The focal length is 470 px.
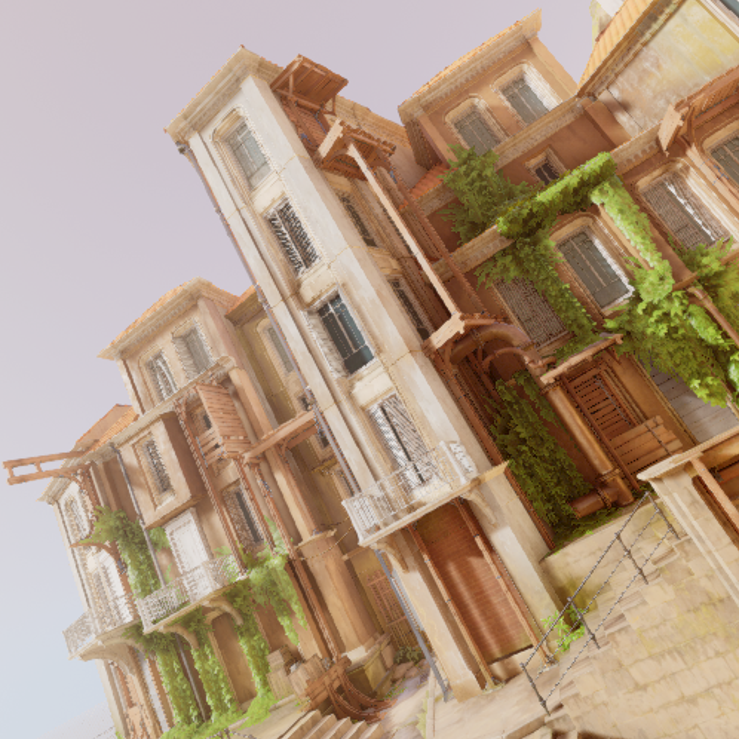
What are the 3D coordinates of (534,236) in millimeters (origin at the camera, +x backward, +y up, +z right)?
(-15220, 4234, 5315)

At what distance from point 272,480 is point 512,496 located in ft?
34.3

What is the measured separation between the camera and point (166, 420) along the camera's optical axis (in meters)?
21.1

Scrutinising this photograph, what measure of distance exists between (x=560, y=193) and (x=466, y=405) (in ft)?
24.0

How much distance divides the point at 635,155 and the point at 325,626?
18972 mm

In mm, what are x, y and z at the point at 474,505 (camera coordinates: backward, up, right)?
(-11840, -3459, 2671)

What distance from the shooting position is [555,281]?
14.7 meters

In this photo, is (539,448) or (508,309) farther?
(508,309)

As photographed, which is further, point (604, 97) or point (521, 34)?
point (521, 34)

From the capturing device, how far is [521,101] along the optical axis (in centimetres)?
1936

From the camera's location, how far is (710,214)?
46.3 ft

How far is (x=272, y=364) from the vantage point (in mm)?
22000

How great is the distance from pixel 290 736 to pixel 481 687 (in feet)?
17.9

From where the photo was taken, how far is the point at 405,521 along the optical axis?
11.4m

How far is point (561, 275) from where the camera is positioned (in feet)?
48.6

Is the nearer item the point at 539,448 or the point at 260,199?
the point at 539,448

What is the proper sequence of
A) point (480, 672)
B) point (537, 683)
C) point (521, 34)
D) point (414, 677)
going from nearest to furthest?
point (537, 683) → point (480, 672) → point (414, 677) → point (521, 34)

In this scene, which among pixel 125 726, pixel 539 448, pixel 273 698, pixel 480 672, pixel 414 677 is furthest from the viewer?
pixel 125 726

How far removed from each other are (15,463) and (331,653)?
1540 cm

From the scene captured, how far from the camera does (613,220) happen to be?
14.3 m

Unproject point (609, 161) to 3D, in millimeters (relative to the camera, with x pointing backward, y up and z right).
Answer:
(-14303, 6244, 7216)

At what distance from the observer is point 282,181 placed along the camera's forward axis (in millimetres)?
16156

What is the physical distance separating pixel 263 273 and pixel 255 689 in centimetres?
1536
